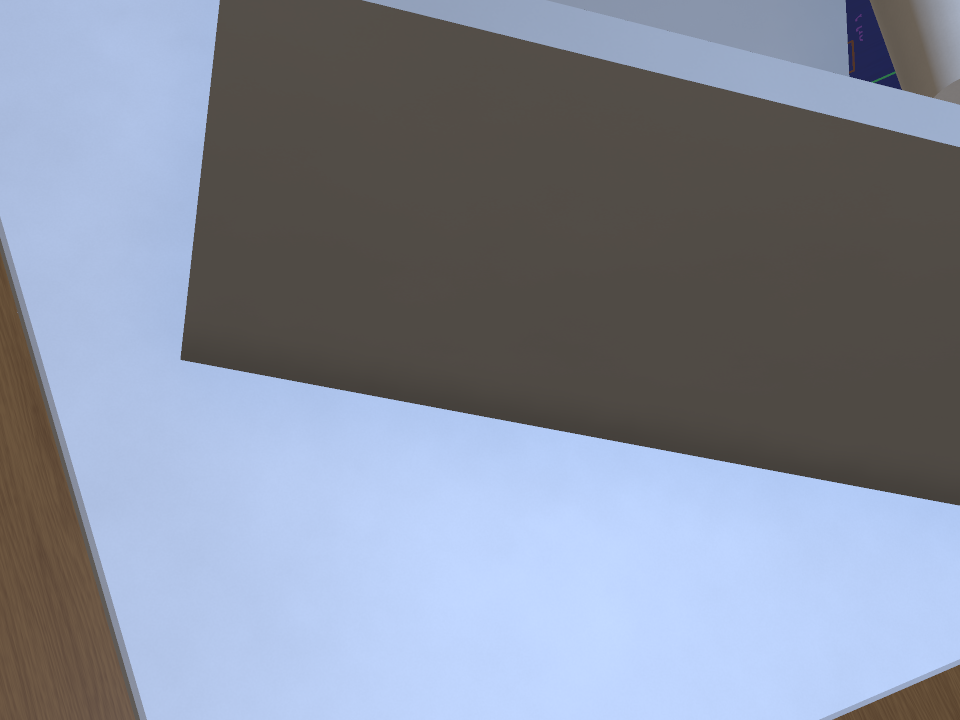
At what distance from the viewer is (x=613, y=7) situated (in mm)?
610

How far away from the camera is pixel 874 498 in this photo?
21.15 inches

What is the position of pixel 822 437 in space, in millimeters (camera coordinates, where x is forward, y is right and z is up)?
(496, 133, -30)

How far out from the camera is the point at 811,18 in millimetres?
641

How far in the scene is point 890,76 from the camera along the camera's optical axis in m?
0.564

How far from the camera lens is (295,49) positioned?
0.315 metres

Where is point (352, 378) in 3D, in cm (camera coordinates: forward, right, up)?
(48.6, -4.8, -0.7)

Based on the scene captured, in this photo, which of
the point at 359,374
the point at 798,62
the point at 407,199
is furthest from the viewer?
the point at 798,62

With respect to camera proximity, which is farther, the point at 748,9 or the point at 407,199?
the point at 748,9

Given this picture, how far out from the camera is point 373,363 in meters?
0.472

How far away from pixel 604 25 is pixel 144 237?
0.251 m

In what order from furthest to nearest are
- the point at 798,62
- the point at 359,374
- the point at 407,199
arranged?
the point at 798,62
the point at 359,374
the point at 407,199

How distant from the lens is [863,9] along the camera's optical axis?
1.939ft

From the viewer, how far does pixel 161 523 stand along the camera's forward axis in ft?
1.500

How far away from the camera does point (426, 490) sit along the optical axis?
0.488 m

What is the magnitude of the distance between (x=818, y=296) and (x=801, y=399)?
0.251 ft

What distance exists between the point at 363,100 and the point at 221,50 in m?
0.038

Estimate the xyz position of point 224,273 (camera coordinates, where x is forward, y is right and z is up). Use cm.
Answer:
(42.1, -8.4, 2.8)

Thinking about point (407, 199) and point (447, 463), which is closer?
point (407, 199)

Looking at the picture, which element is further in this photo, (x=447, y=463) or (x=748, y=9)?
(x=748, y=9)

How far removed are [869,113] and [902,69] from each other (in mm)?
174

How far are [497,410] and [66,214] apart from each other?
184 mm

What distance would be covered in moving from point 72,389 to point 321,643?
130 millimetres
